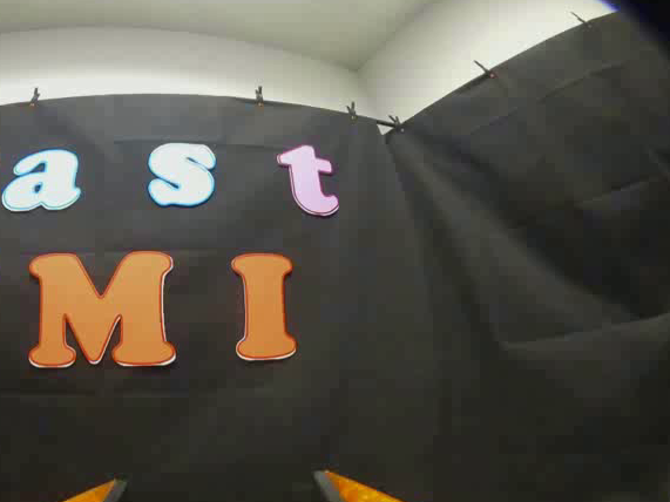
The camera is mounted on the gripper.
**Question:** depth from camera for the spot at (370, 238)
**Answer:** 124.5 centimeters.

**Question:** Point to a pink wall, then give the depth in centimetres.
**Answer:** I don't see the pink wall anywhere in the frame.

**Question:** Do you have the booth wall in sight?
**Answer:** Yes.

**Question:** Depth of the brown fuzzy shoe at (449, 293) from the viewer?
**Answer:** I don't see any brown fuzzy shoe in this image.

